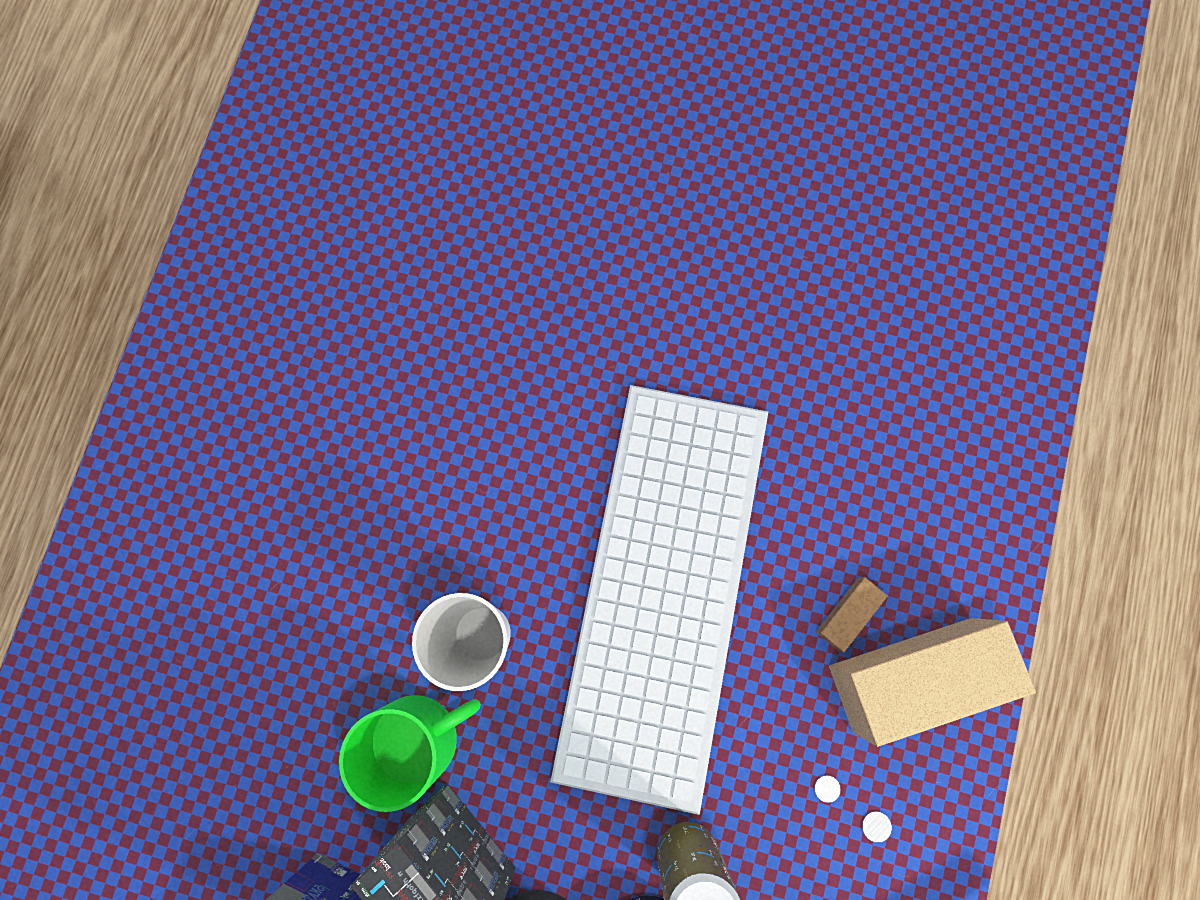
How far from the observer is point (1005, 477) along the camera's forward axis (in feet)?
2.416

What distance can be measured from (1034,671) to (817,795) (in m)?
0.943

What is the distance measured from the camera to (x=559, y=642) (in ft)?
2.353

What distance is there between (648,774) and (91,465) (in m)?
0.586

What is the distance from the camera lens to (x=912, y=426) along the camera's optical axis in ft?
2.447

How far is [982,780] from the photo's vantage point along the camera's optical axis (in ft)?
2.271

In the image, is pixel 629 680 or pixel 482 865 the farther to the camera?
pixel 629 680

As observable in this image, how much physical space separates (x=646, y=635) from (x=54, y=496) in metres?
1.337

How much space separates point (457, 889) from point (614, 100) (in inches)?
28.16

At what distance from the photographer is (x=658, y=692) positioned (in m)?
0.692

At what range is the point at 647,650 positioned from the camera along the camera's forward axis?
69.8 cm

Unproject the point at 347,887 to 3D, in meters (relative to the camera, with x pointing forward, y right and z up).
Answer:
(0.655, -0.207, -0.359)

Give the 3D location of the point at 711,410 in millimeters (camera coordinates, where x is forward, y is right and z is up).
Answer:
(734, 103, 36)

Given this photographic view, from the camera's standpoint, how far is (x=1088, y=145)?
791mm

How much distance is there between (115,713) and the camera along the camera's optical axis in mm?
712

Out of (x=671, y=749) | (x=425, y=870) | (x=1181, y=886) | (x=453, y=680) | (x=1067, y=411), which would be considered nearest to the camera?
(x=425, y=870)

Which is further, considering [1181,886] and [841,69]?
[1181,886]
